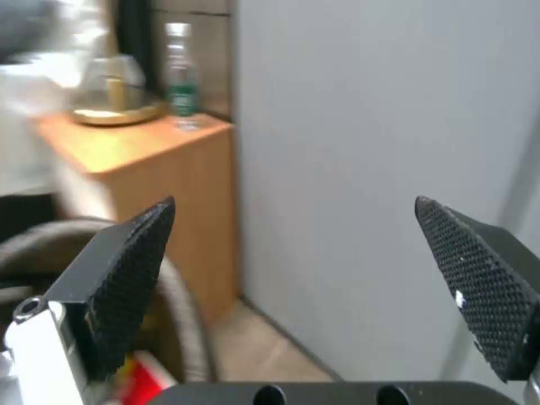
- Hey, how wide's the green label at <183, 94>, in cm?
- I'd say 5.5 centimetres.
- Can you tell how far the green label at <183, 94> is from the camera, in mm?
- The camera is 582 millimetres from the green label at <183, 94>.
